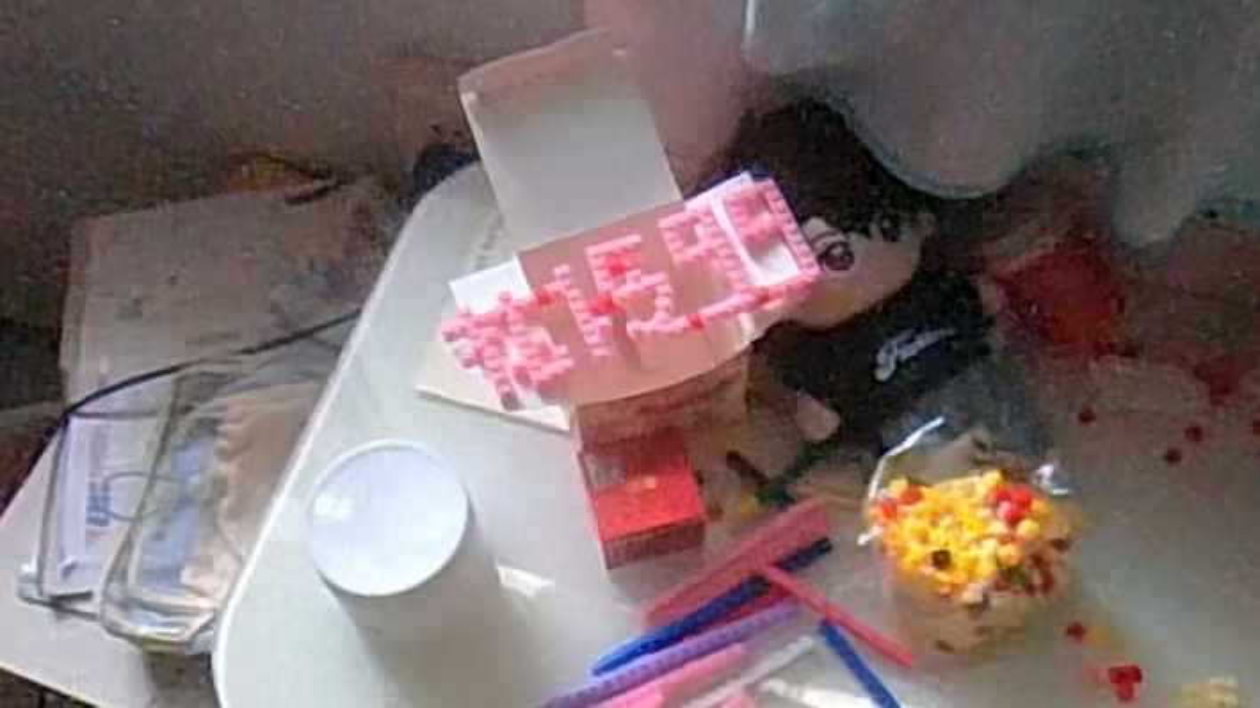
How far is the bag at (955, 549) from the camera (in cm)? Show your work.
Edges: (943, 418), (943, 653)
Real span ≈ 11.2 cm
Span in pixels = 653 - 418 = 235 px
Focal length ≈ 1190 px
Distance = focal length · real span / span in pixels = 1190 · 11.2 / 235 = 56.7 cm
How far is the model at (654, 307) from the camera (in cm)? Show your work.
Edges: (460, 365), (806, 246)
Real span ≈ 17.5 cm
Span in pixels = √((806 - 460)² + (365 - 246)²) = 366 px
Distance = focal length · real span / span in pixels = 1190 · 17.5 / 366 = 56.9 cm
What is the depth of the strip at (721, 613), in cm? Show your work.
Edges: (596, 677), (832, 547)
Real span ≈ 13.3 cm
Span in pixels = √((832 - 596)² + (677 - 547)²) = 269 px
Distance = focal length · real span / span in pixels = 1190 · 13.3 / 269 = 58.8 cm
